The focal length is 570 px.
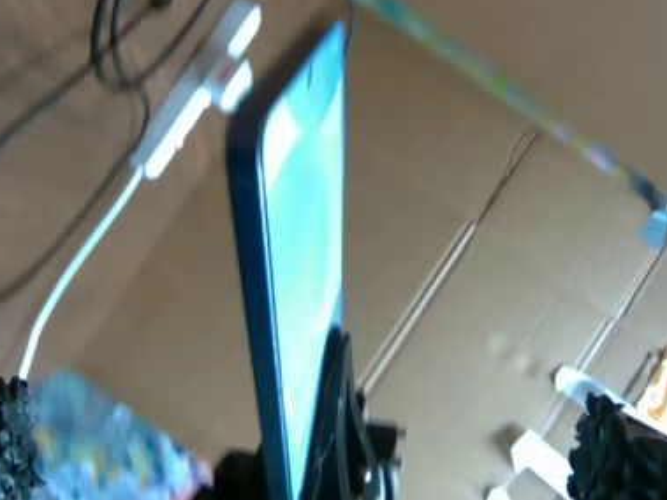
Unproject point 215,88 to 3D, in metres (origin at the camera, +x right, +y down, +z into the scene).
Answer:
(-0.118, -0.161, 0.561)

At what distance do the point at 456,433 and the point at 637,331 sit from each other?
37.7cm

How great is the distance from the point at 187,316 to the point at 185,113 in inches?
19.06

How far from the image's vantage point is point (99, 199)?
1.871 feet

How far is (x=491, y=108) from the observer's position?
1.03 metres

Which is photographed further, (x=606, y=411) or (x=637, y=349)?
(x=637, y=349)

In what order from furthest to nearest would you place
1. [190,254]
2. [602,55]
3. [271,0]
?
[190,254]
[602,55]
[271,0]

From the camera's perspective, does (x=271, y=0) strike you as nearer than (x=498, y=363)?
Yes

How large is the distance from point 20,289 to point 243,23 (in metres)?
0.34

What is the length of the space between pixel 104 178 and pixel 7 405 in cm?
49.9

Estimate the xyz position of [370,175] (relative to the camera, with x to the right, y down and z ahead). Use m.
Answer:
(0.064, -0.133, 1.012)

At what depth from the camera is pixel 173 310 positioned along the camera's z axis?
3.187 ft

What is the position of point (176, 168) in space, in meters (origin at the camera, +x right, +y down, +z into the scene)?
(-0.215, -0.112, 0.772)

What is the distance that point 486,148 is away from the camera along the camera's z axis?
3.377 ft

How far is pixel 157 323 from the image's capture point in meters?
0.97

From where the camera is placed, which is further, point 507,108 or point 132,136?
point 507,108

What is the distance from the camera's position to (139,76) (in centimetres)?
47.7

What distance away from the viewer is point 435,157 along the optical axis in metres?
1.02

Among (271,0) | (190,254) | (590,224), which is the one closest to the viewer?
(271,0)

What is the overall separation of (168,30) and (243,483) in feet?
1.23

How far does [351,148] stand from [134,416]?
594 millimetres

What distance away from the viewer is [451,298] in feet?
3.35

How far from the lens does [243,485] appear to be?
0.24 meters
